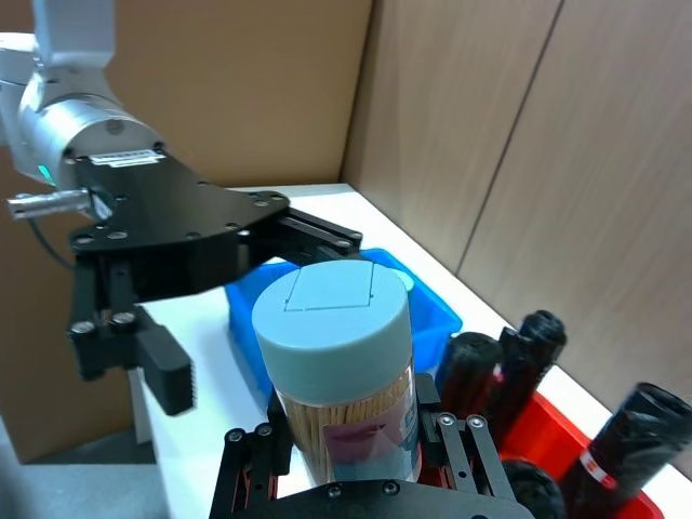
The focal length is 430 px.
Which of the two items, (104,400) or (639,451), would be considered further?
(104,400)

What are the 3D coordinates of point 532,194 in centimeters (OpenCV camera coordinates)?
(25.7, -9.0, 57.9)

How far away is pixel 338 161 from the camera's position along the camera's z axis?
0.951m

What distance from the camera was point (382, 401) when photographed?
11.7 centimetres

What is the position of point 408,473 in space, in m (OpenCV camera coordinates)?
(0.021, 0.070, 0.140)

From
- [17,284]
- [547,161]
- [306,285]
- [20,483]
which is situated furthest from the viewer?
[20,483]

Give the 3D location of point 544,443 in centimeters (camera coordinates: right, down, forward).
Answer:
(19.5, 17.9, 41.1)

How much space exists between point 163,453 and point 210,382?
0.087m

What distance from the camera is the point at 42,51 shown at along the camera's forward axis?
0.209 meters

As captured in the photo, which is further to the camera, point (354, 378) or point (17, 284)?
point (17, 284)

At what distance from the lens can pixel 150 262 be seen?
0.151 m

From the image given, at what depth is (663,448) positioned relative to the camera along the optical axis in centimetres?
29.8

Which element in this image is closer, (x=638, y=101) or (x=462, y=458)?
(x=462, y=458)

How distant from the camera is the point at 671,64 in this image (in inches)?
16.75

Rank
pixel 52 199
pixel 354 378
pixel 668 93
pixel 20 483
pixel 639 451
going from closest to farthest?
pixel 354 378
pixel 52 199
pixel 639 451
pixel 668 93
pixel 20 483

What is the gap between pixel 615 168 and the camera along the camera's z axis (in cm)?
48.3

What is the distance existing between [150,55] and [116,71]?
2.28 inches

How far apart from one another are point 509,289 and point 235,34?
1.975ft

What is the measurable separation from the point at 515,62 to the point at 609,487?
50.8cm

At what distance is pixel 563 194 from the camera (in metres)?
0.539

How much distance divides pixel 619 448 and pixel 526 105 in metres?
0.432

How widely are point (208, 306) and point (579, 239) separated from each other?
475 millimetres

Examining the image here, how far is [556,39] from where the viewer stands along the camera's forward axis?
521mm
